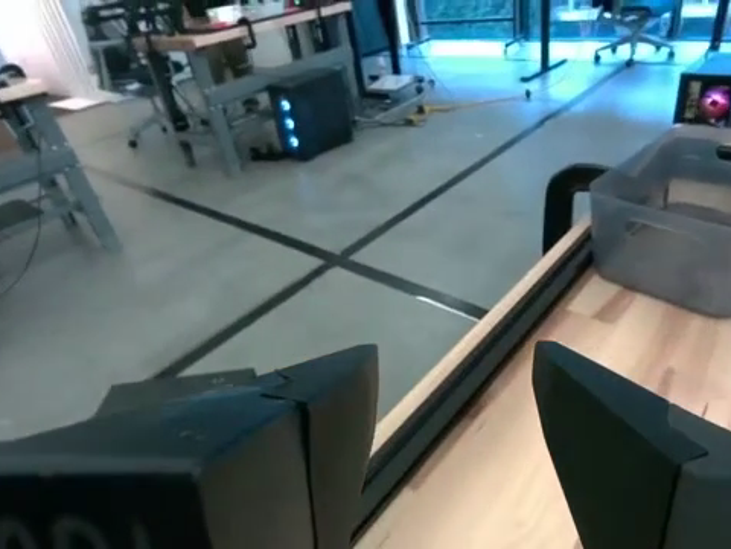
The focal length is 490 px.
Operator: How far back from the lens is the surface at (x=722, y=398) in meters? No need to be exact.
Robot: 0.3
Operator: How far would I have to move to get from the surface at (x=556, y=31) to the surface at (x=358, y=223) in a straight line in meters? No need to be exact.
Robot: 3.3
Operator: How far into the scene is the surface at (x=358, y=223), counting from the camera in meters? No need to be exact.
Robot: 2.5
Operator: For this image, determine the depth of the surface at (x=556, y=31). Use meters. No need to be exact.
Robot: 4.5
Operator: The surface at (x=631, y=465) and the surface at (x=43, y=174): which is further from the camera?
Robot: surface at (x=43, y=174)
